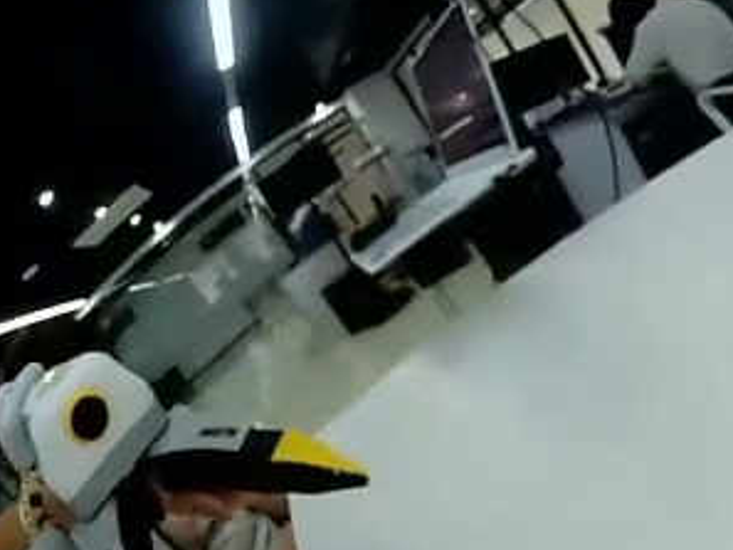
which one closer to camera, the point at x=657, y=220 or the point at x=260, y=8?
The point at x=657, y=220.
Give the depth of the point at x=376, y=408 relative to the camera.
51.9 centimetres.
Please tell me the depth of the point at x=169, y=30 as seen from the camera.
309.0 centimetres.
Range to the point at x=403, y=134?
546.0 centimetres.
